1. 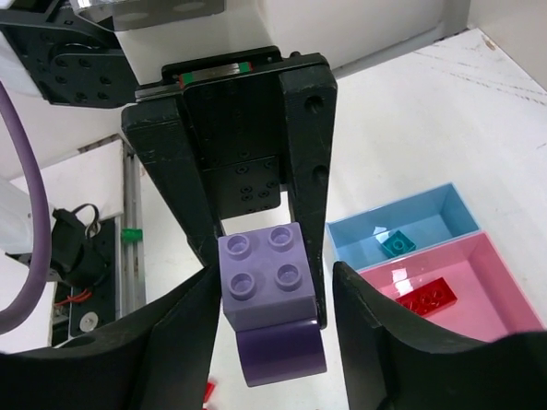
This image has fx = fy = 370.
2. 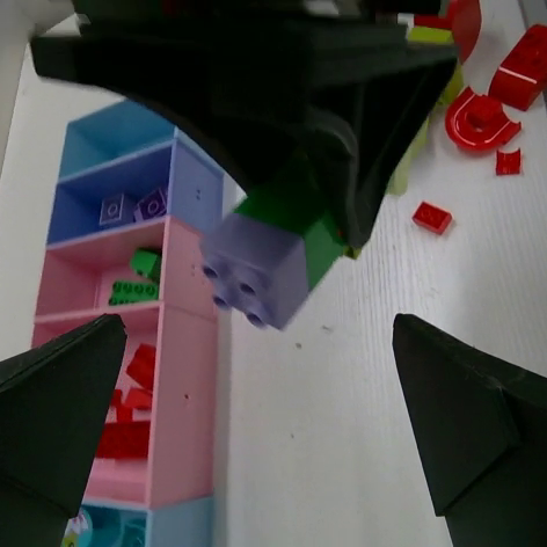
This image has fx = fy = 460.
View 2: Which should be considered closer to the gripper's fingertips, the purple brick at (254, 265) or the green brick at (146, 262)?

the purple brick

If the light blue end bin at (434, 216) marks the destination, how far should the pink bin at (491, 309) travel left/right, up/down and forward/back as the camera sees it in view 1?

left 40 millimeters, up 111 millimeters and forward 76 millimeters

